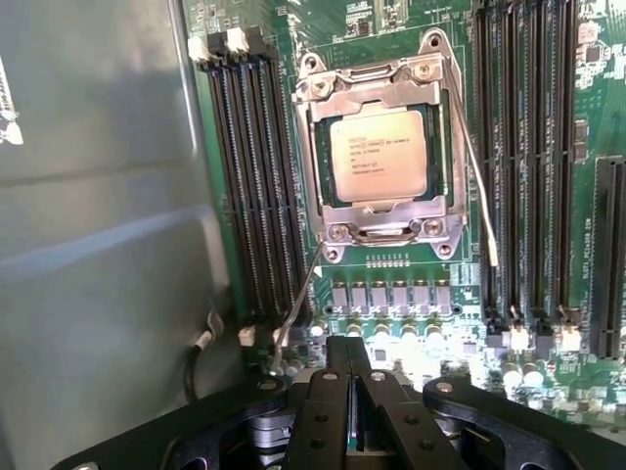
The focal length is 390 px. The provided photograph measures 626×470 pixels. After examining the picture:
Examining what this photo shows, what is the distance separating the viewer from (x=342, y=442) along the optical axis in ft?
0.252

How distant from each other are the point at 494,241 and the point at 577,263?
39mm

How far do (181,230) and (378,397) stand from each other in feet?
0.429

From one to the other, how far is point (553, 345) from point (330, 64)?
0.164 metres

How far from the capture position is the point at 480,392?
10.0 centimetres

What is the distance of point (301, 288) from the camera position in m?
0.210

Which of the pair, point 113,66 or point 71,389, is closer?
point 71,389

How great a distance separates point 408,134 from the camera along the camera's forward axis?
17.0 centimetres

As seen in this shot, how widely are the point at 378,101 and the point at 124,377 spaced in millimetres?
157

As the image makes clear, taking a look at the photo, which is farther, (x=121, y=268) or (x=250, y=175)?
(x=250, y=175)

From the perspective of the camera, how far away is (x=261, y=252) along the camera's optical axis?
211 millimetres

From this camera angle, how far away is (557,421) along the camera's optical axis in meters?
0.084

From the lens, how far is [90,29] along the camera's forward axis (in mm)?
139

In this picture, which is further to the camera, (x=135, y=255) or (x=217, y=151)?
(x=217, y=151)

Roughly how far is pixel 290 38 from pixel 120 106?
83 mm

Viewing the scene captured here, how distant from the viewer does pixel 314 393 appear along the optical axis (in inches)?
3.90

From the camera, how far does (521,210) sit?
6.72 inches

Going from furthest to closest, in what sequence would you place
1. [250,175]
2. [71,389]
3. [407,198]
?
1. [250,175]
2. [407,198]
3. [71,389]

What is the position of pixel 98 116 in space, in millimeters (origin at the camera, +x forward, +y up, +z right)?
(141, 46, -79)

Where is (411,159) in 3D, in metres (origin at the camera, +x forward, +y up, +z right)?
(0.173, 0.036, 0.044)

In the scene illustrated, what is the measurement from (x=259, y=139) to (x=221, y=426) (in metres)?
0.141

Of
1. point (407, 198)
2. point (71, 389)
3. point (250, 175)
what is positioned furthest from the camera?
point (250, 175)

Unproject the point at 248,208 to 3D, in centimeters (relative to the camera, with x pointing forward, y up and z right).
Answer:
(20.5, 1.7, -3.4)
